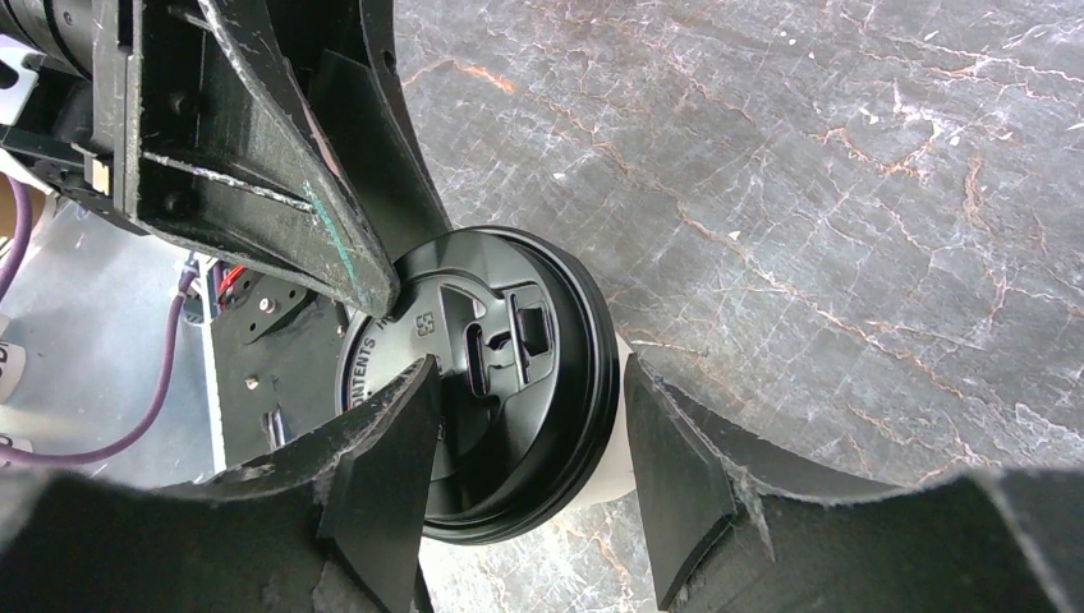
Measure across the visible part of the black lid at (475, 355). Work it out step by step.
True size ≈ 8.5 cm
Endpoints: (409, 253), (569, 499)
Apparent size = √((569 − 409)² + (499 − 253)²) = 293 px
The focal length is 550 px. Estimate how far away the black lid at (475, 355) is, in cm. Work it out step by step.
Depth = focal length × true size ÷ apparent size = 550 × 8.5 ÷ 293 = 16.0 cm
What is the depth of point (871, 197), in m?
0.227
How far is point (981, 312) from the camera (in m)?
0.196
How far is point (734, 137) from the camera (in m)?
0.265
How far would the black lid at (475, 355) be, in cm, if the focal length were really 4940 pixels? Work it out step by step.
Depth = focal length × true size ÷ apparent size = 4940 × 8.5 ÷ 293 = 143.3 cm
